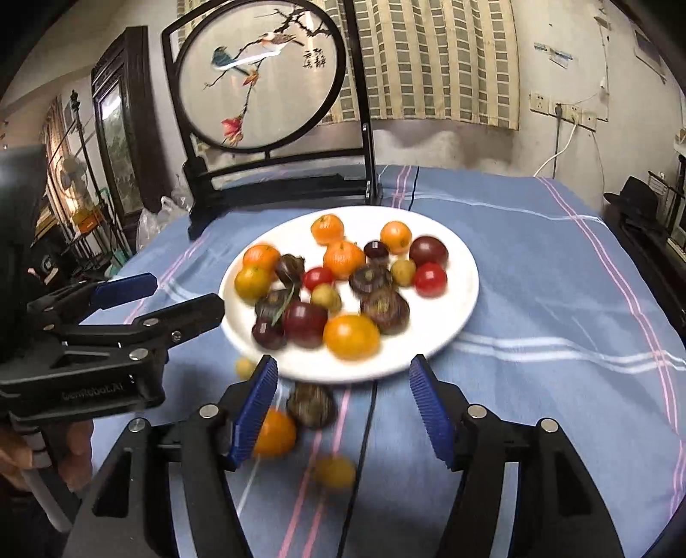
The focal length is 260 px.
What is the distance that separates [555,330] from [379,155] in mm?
993

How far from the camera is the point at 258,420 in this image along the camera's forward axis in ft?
0.28

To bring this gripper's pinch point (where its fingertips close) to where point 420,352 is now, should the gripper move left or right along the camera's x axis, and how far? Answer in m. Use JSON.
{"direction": "right", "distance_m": 0.050}

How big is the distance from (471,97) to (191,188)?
845mm

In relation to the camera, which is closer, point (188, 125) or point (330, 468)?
point (330, 468)

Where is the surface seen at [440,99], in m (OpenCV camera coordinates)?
(0.347, -0.695, 0.723)

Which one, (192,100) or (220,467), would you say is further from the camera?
(192,100)

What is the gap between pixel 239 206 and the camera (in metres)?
0.46

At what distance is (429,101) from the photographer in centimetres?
73.4

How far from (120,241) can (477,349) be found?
2359 mm

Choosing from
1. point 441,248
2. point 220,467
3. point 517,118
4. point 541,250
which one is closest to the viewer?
point 220,467

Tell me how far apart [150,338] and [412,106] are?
99.5 cm

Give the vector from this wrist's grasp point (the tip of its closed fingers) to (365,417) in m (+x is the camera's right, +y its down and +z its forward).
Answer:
(0.013, 0.051, 0.040)

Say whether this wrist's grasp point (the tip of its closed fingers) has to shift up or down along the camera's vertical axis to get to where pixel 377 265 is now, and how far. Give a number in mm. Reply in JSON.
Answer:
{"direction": "up", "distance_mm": 62}

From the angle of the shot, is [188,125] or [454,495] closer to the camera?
[454,495]

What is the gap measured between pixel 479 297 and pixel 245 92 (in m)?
0.44

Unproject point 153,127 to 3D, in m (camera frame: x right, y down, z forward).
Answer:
(-1.122, -0.963, 1.012)

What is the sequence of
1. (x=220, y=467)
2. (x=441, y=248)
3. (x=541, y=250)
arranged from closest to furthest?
1. (x=220, y=467)
2. (x=441, y=248)
3. (x=541, y=250)

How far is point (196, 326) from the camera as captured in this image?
107 millimetres

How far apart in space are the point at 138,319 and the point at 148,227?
1279mm

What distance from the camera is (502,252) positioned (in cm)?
29.1

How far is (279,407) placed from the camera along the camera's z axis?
0.600 feet

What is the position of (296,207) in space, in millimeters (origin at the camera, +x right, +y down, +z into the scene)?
(-87, -152, 457)

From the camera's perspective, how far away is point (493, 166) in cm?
85.2

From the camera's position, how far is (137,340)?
7.5 centimetres

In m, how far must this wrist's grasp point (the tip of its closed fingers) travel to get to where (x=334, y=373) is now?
0.04

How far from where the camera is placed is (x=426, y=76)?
667mm
